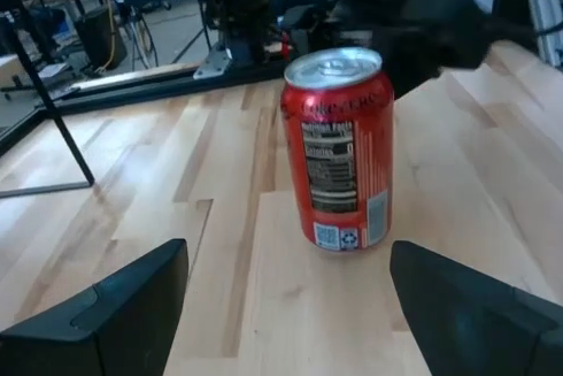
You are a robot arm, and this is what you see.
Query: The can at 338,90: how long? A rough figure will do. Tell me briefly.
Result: I make the can at 338,90 about 125 millimetres.
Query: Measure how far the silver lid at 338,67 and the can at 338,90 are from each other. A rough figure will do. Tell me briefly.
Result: The distance is about 23 millimetres.
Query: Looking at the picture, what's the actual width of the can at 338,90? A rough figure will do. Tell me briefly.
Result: 59 millimetres wide.
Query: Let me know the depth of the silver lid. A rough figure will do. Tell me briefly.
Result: I'd estimate 204 millimetres.
